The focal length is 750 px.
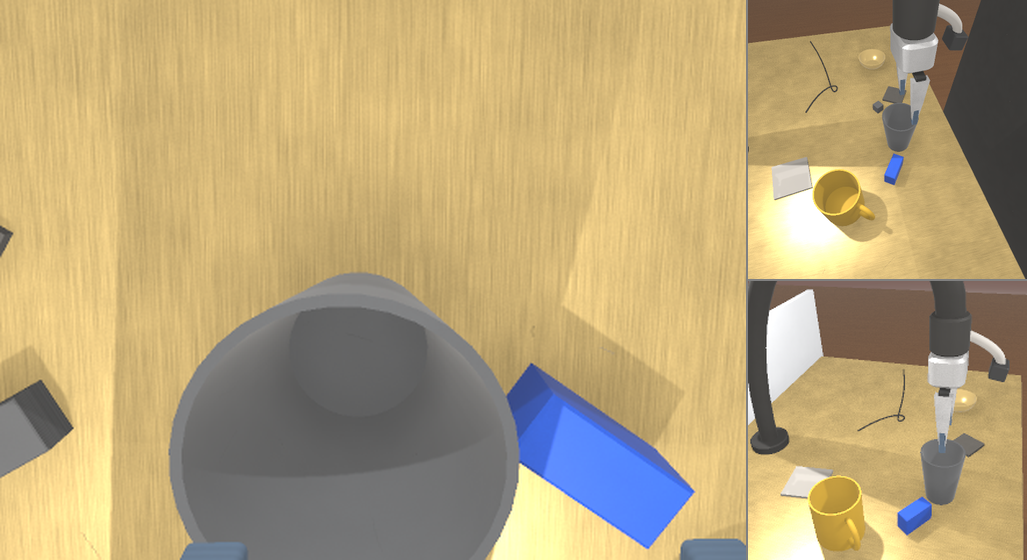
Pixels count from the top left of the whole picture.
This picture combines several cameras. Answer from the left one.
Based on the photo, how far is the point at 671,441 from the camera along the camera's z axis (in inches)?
11.36

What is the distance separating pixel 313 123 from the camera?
0.886 ft

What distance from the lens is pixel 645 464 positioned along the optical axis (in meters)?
0.25

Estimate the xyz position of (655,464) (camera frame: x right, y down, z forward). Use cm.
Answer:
(9.5, 6.2, 24.9)

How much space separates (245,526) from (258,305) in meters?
0.10

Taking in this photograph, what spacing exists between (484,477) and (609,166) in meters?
0.14

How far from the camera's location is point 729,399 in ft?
0.94

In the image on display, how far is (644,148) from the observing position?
10.64 inches

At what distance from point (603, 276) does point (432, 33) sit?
0.356 ft

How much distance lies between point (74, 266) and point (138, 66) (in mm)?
77

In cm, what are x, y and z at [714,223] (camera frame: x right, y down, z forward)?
(12.6, -2.1, 27.4)

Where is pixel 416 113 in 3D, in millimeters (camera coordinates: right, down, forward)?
(16, -60, 269)

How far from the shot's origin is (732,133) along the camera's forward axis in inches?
10.59

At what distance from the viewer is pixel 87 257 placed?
279 mm

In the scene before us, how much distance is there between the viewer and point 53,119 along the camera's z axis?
271mm

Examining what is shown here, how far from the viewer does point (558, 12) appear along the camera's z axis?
263mm

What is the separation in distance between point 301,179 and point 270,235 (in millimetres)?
24
